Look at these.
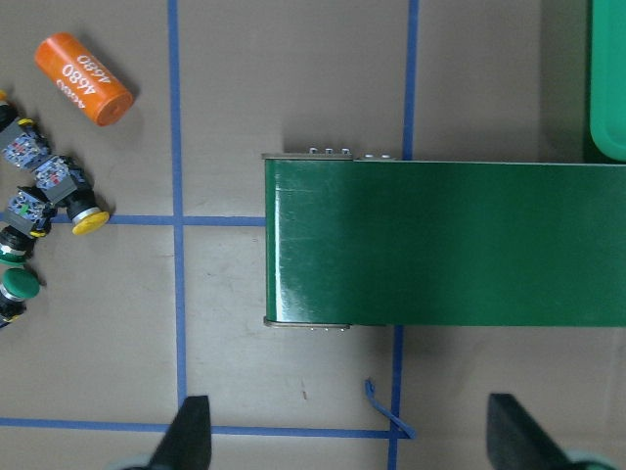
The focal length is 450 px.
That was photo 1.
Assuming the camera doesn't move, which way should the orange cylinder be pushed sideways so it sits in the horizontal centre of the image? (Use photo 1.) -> Right
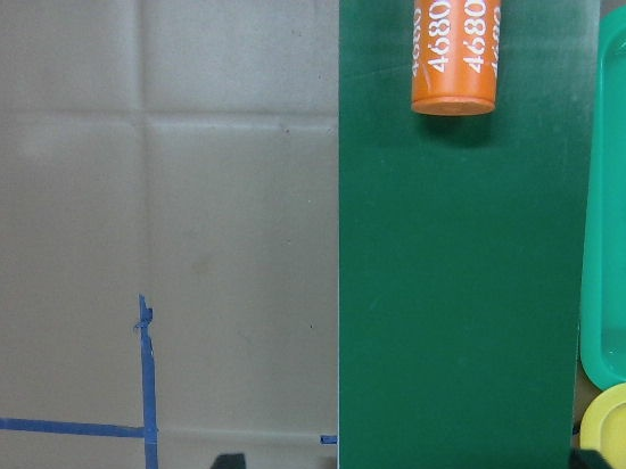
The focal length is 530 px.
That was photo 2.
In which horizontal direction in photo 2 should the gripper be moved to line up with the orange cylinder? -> Right
